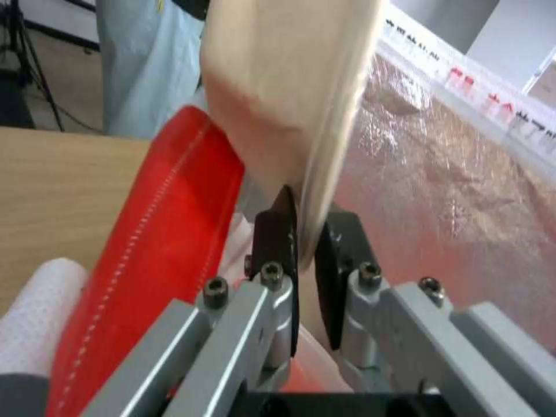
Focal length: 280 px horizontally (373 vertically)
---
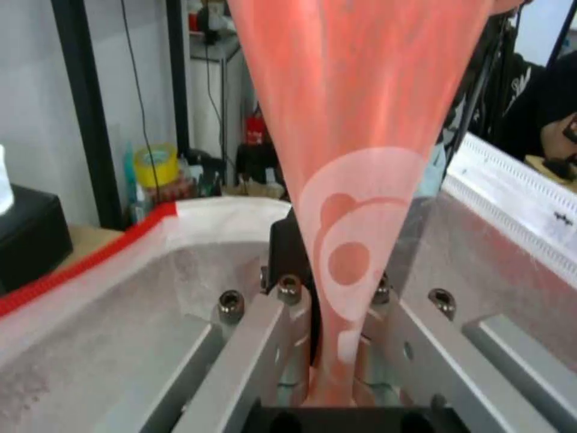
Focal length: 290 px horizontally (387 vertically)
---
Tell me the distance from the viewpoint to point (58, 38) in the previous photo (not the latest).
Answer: The camera is 212.0 centimeters from point (58, 38) in the previous photo (not the latest).
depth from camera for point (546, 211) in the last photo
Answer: Maybe 16.7 centimeters.
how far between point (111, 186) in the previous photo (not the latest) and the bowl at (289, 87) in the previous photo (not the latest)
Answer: They're about 35.7 centimeters apart.
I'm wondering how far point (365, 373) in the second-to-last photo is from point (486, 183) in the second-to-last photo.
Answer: ~21.7 centimeters
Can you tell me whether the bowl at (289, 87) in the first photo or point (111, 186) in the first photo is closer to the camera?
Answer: The bowl at (289, 87) in the first photo sits closer.
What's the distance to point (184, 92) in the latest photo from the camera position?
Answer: The depth is 113.6 centimeters.
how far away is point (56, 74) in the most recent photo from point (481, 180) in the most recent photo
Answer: It comes to 81.1 centimeters.
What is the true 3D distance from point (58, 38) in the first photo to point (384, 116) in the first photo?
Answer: Straight line: 270.7 centimeters.
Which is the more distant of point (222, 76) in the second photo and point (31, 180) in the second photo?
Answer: Point (222, 76) in the second photo is the more distant one.
